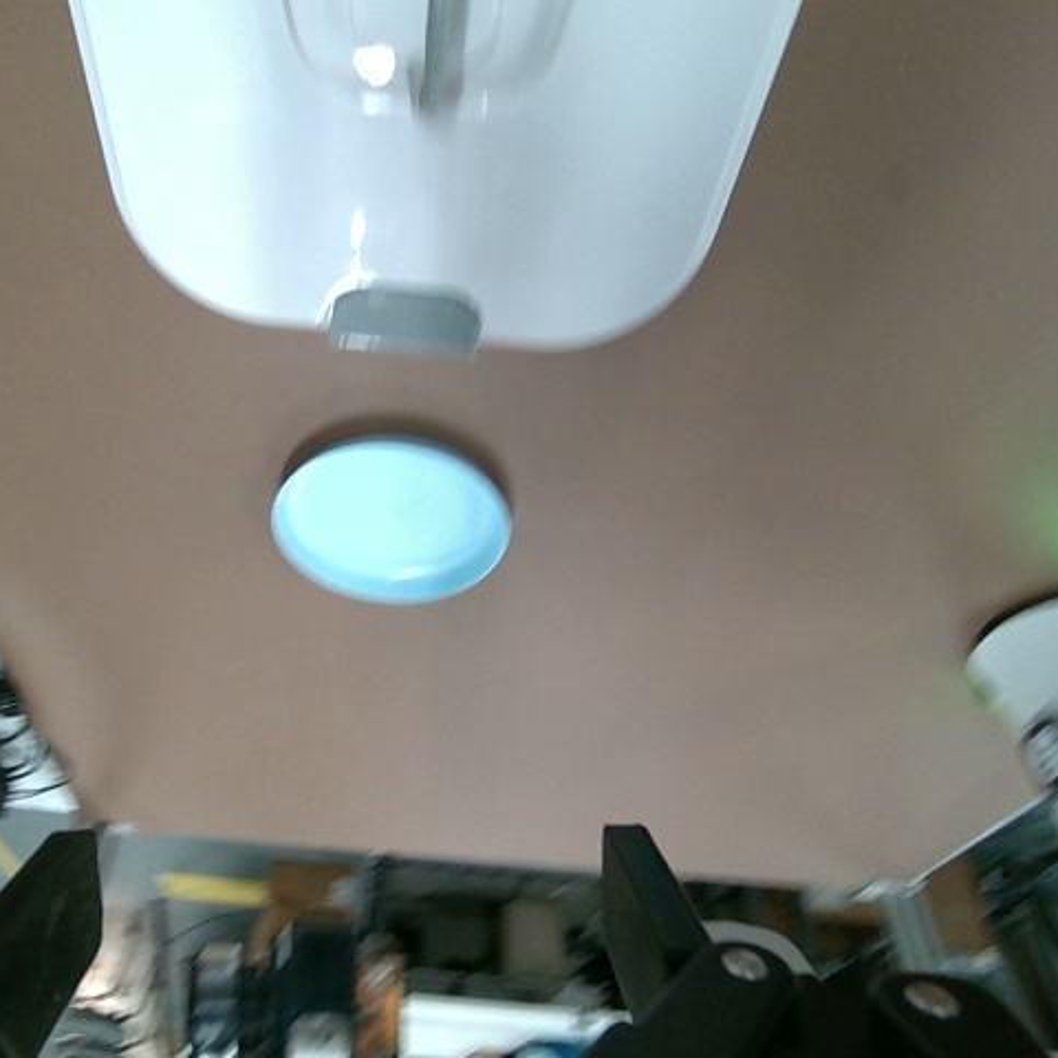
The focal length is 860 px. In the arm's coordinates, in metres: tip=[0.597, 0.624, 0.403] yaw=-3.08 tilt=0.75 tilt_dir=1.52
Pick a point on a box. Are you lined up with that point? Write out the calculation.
Box: pixel (424, 155)
Going straight down, the gripper lands at: (436, 197)
Error right in the image: about -0.005 m
Error up in the image: about 0.016 m
Image right, in the arm's axes = (cos(yaw), sin(yaw)) = (cos(-3.08), sin(-3.08)) = (-0.998, -0.062)
Image up, in the arm's axes = (-sin(yaw), cos(yaw)) = (0.062, -0.998)
Move = error right * image right + error up * image up = -0.005 * (-0.998, -0.062) + 0.016 * (0.062, -0.998) = (0.006, -0.016) m
Target = tip + move = (0.597, 0.624) + (0.006, -0.016) = (0.603, 0.608) m
Length of the move = sqrt(0.006^2 + (-0.016)^2) = 0.017 m
Lined up (within 0.02 m)? 0.017 < 0.02, so yes
